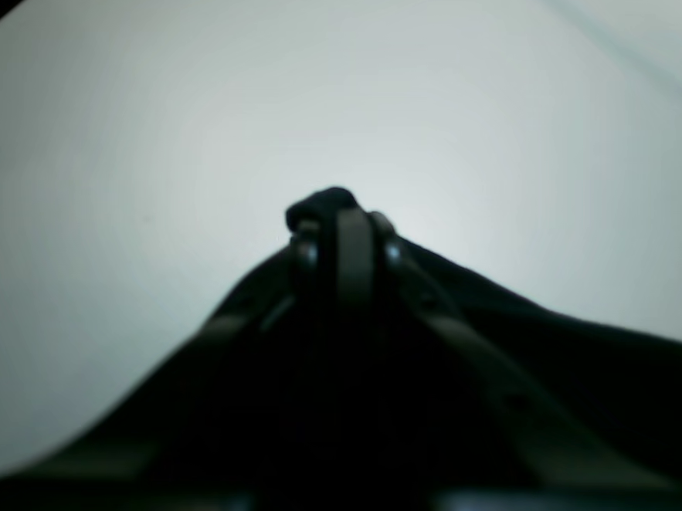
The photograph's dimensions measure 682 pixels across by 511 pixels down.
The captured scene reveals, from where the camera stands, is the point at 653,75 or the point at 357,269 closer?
the point at 357,269

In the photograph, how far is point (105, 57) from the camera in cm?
23.7

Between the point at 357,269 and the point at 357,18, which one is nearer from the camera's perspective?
the point at 357,269

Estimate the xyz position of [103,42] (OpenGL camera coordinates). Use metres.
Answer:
(-0.138, 0.124, -0.244)

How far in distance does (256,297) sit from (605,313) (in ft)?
0.526

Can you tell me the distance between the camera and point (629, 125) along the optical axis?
240 mm

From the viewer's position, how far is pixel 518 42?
0.894 ft

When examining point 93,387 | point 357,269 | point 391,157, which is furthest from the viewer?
point 391,157

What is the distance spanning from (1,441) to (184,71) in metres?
0.195

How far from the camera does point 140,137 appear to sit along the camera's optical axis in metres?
0.210

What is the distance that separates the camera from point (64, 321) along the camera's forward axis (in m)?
0.160

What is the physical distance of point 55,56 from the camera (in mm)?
235

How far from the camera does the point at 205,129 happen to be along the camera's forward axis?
8.47 inches

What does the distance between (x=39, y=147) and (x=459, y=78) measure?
0.227 meters

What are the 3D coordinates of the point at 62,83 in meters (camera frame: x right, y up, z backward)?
(-0.150, 0.093, -0.225)

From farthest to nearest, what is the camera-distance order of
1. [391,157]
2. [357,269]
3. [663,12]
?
[663,12] → [391,157] → [357,269]

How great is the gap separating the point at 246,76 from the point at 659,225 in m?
0.228

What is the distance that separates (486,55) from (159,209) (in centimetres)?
21.4

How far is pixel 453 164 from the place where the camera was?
8.48 inches

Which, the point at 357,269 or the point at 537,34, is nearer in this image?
the point at 357,269

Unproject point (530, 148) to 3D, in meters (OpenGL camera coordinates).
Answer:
(0.101, 0.057, -0.225)

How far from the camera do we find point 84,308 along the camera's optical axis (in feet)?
0.536

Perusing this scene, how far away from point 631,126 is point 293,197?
197mm
